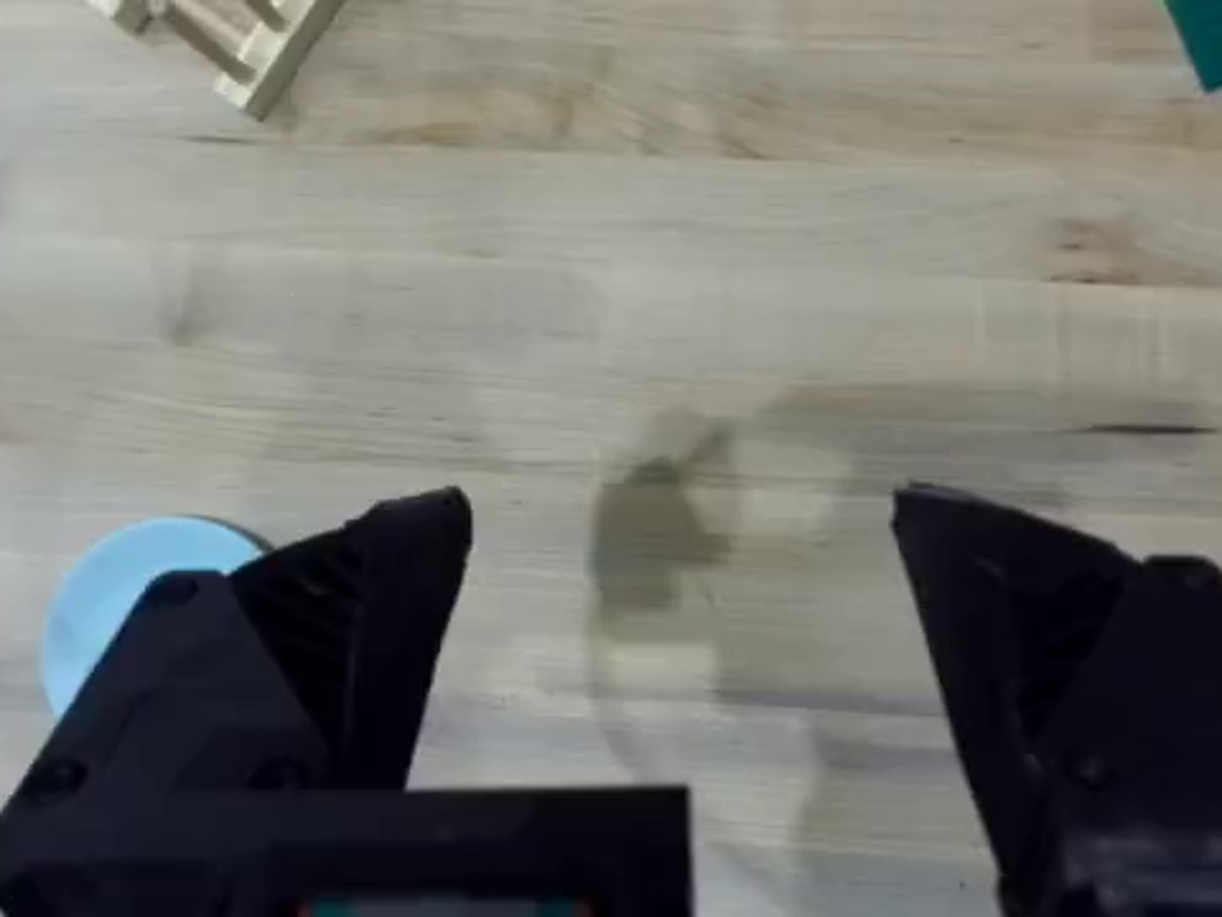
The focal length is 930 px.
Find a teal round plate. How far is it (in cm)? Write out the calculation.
Pixel: (174, 543)
Edges: (41, 659), (212, 522)
Size in pixels = √((212 - 41)² + (659 - 522)²) = 219 px
Actual size ≈ 9.5 cm
Depth = focal length · actual size / size in pixels = 930 · 9.5 / 219 = 40.3 cm
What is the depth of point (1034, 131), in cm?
38.0
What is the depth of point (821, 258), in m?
0.384
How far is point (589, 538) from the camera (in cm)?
38.7
